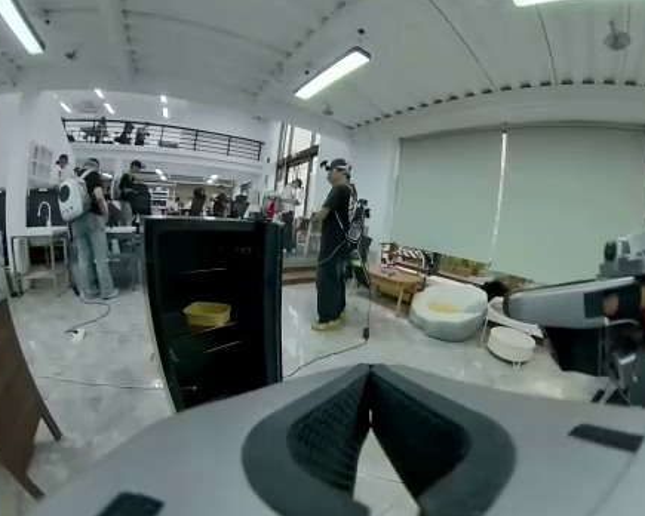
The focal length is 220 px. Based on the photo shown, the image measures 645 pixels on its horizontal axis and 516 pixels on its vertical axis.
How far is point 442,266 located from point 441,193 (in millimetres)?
1121

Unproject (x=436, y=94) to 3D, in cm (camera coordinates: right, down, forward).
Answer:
(145.4, -223.3, 234.0)

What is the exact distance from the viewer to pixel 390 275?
280.2 centimetres

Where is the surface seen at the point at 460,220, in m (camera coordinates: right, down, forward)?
(1.885, -0.531, 2.686)

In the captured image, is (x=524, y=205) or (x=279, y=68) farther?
(x=279, y=68)

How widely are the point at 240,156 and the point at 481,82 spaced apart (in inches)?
273.58

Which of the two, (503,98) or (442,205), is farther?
(442,205)

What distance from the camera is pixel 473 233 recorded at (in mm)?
2543

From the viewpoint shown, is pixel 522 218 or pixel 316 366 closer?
pixel 316 366

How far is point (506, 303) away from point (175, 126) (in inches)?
328.36

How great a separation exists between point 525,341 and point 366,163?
366.7cm

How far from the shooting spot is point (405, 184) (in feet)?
11.197

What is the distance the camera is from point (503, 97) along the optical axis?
1.778 metres

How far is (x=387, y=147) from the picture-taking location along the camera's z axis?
348.4cm

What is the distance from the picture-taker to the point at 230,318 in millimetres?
874

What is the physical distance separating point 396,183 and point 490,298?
2381 mm

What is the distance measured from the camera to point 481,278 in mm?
2592

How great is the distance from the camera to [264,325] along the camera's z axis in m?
0.816

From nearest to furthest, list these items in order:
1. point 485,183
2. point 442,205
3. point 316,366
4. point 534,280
point 316,366
point 534,280
point 485,183
point 442,205

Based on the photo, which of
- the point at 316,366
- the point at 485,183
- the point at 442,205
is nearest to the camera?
the point at 316,366

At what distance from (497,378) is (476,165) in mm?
2607

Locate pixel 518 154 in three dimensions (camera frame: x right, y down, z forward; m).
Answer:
(2.353, -1.299, 1.958)

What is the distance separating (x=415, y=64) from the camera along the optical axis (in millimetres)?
1882
